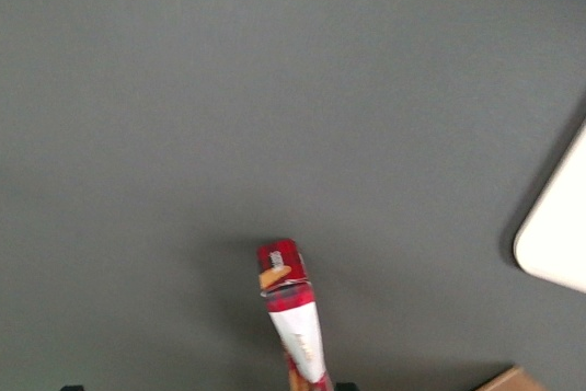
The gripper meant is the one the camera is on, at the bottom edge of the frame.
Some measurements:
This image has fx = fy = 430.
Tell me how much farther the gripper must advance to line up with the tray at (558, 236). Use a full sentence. In the gripper's forward direction, the gap from the tips to the tray at (558, 236) measures 26.7 centimeters.
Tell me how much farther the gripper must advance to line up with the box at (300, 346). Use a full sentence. In the gripper's forward direction, the gap from the tips to the box at (300, 346) measures 19.2 centimeters.
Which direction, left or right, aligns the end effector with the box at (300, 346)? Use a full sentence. To bring the tool in line with the box at (300, 346), nudge it right.
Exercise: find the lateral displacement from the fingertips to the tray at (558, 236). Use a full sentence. The TCP must translate sideways to align with the tray at (558, 236), by 33.5 centimeters right.
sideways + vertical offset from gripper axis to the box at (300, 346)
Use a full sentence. The sideways and vertical offset from the gripper's axis to the box at (300, 346) is 6.6 centimeters right and 6.1 centimeters down.
